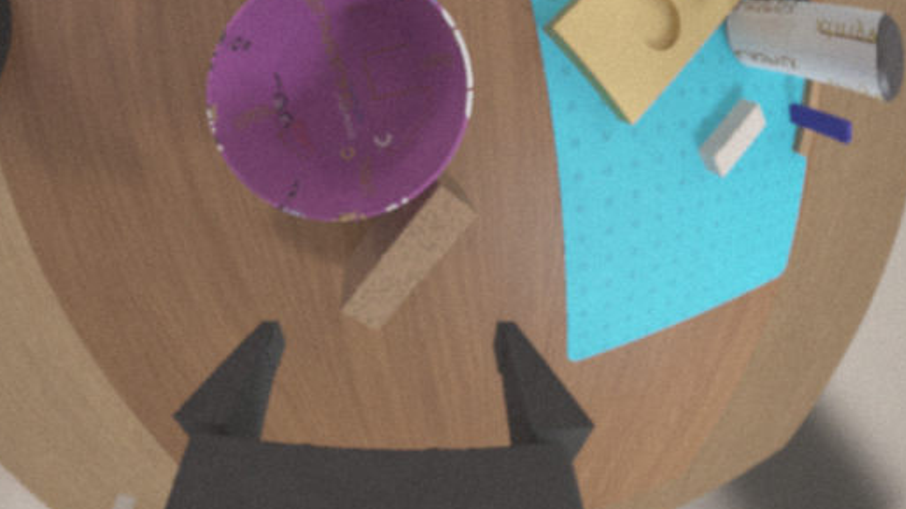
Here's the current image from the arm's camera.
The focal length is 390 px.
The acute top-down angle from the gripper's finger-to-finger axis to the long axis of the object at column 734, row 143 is 48°.
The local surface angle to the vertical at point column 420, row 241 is 90°.
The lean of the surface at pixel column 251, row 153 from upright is 5°.
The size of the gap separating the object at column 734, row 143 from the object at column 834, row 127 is 2.6 inches.
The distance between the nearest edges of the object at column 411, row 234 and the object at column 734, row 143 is 7.5 inches.
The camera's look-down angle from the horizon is 60°.
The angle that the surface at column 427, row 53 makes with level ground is 74°.
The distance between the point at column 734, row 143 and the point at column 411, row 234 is 9.8 inches.
